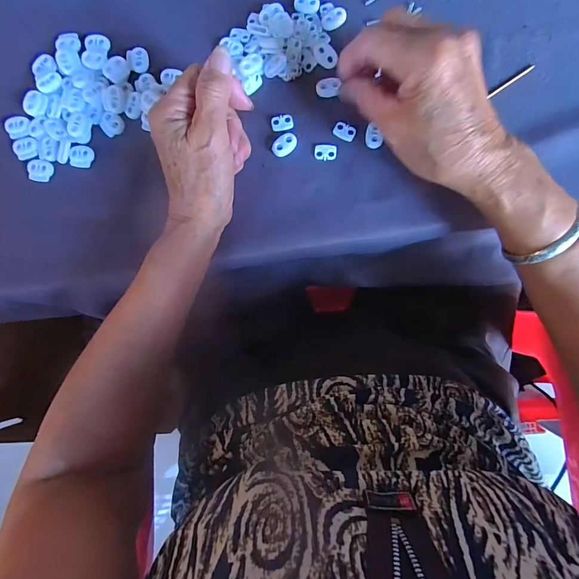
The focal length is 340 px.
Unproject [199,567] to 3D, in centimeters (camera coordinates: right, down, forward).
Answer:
(-4.5, 14.1, 17.3)

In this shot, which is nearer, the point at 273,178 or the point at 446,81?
the point at 446,81

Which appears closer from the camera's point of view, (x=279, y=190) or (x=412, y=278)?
(x=279, y=190)

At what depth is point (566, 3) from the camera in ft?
0.947

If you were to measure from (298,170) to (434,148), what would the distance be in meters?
0.115

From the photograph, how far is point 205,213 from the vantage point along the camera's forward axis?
0.241 m

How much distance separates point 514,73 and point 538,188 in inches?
5.45

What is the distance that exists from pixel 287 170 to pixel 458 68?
0.464 feet

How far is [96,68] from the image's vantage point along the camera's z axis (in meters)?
0.305

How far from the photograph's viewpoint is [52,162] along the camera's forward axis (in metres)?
0.309

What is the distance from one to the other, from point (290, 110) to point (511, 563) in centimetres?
33.2

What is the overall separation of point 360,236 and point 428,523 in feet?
0.682

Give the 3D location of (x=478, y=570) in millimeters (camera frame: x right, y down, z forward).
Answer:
(86, 127, 155)

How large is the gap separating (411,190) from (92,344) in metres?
0.281

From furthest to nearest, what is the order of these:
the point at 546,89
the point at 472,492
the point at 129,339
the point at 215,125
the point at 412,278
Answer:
the point at 412,278, the point at 546,89, the point at 129,339, the point at 215,125, the point at 472,492

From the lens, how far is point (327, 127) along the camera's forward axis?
29.7 cm

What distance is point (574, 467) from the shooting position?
0.302m

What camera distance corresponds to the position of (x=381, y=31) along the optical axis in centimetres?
21.0

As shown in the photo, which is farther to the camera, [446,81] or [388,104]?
[388,104]

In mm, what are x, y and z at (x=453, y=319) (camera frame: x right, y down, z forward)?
(183, 33, 381)

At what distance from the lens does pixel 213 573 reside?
16.7 centimetres

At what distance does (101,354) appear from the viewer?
0.261 meters

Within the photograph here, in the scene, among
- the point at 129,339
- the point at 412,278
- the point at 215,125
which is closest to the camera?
the point at 215,125
